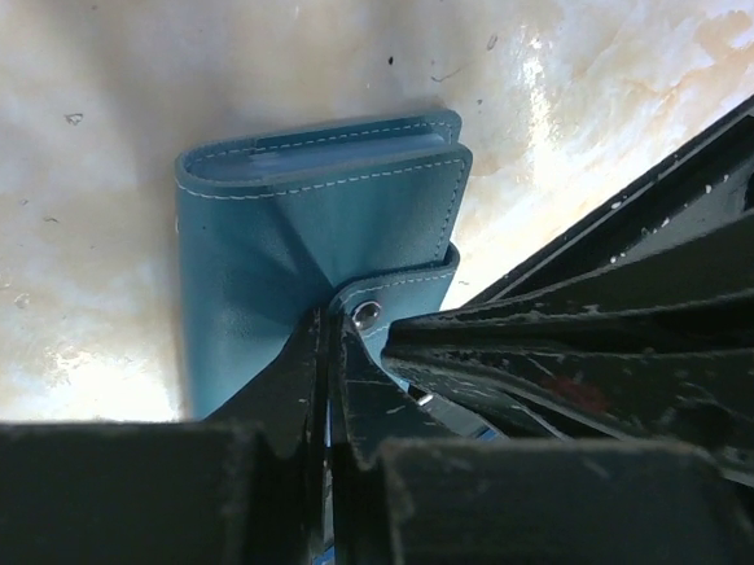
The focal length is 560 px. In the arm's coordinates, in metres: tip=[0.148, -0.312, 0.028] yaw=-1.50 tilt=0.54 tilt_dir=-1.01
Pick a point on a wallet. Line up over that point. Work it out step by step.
Wallet: at (319, 205)
Spot straight below the gripper: (296, 288)
Error right in the picture: about -0.002 m
Error up in the picture: about 0.038 m
Picture right, in the arm's axes = (cos(yaw), sin(yaw)) = (cos(-1.50), sin(-1.50)) = (0.071, -0.997)
Picture up, in the arm's axes = (-sin(yaw), cos(yaw)) = (0.997, 0.071)
Move = error right * picture right + error up * picture up = -0.002 * (0.071, -0.997) + 0.038 * (0.997, 0.071) = (0.038, 0.005) m
Goal = tip + move = (0.148, -0.312) + (0.038, 0.005) = (0.186, -0.307) m
Length of the move = sqrt(0.038^2 + 0.005^2) = 0.038 m
Lined up already (within 0.02 m)? 0.038 >= 0.02, so no
